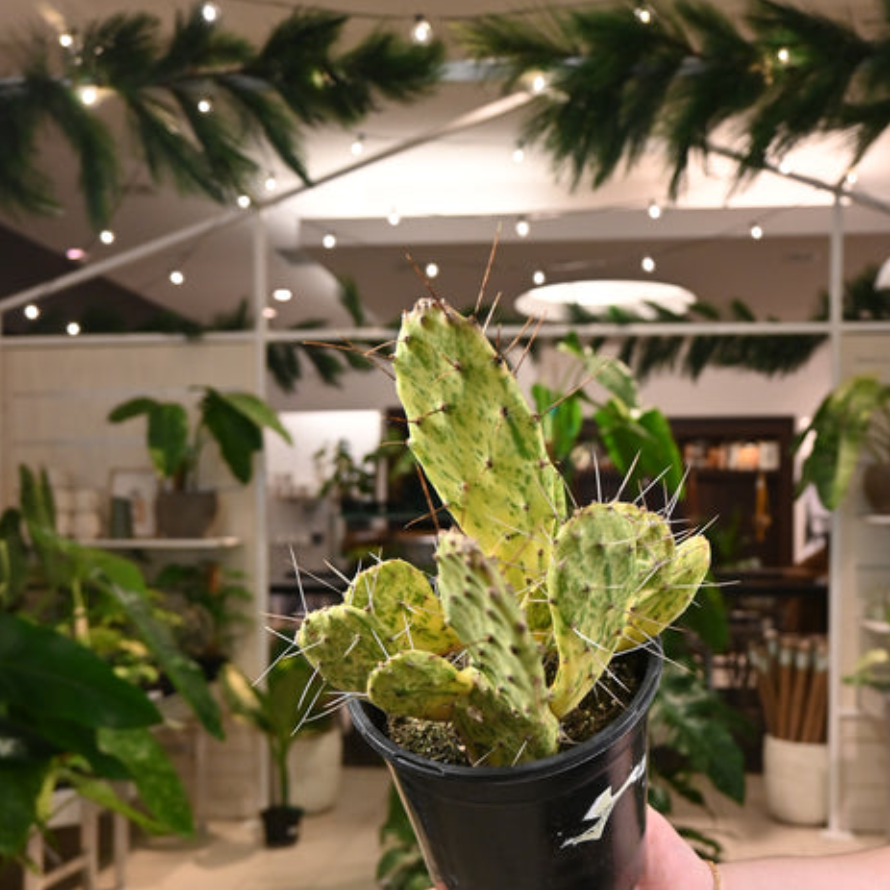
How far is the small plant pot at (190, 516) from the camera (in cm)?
456.6
